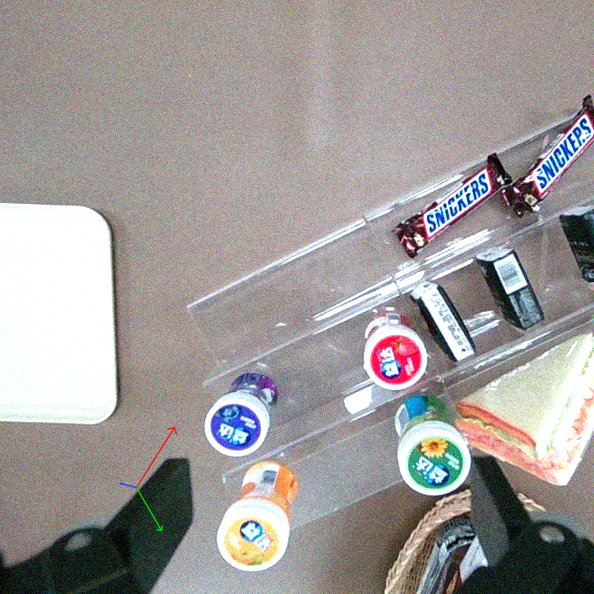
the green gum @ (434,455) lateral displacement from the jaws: 6 centimeters right.
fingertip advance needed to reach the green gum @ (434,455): 20 centimeters.
